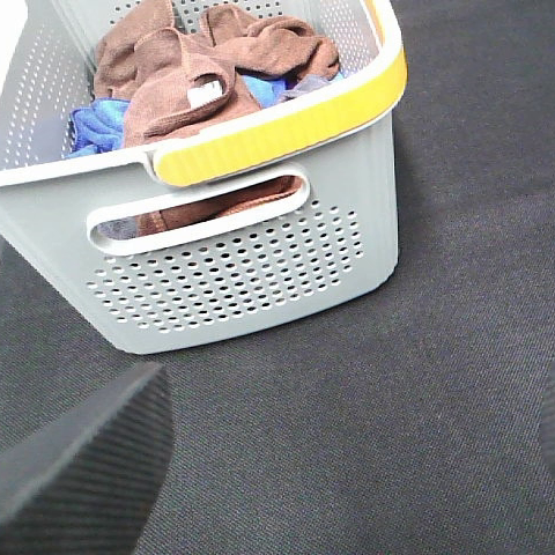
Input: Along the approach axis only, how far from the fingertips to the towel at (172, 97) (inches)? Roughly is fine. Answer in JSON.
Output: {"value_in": 15}
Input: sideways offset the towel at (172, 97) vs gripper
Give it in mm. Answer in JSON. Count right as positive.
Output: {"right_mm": -143}
